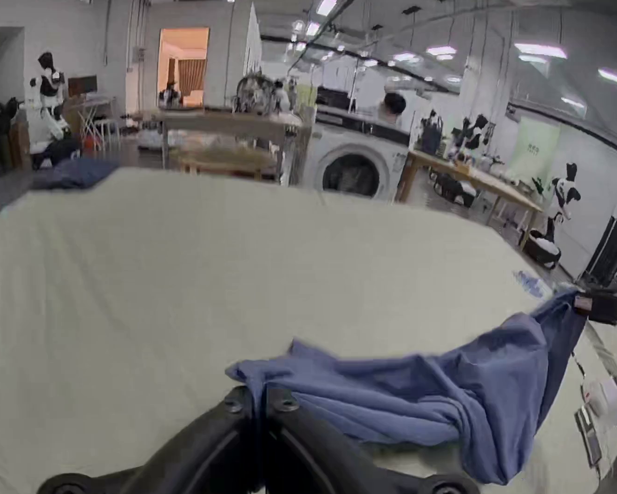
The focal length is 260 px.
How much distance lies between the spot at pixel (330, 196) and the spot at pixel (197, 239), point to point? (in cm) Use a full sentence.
The direct distance between the spot at pixel (330, 196) and the spot at pixel (197, 239) works out to 56.1 cm.
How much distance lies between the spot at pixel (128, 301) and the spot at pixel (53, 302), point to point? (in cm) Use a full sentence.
The direct distance between the spot at pixel (128, 301) and the spot at pixel (53, 302) works out to 13.6 cm.
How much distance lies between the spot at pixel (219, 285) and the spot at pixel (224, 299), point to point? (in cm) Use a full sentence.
The direct distance between the spot at pixel (219, 285) and the spot at pixel (224, 299) works out to 3.4 cm.
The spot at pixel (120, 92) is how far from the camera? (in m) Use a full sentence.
From the lens, the spot at pixel (120, 92) is about 4.008 m away.
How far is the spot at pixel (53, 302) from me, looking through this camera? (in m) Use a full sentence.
In this image, the depth of the spot at pixel (53, 302) is roughly 0.275 m.
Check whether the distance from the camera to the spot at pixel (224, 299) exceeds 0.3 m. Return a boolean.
true
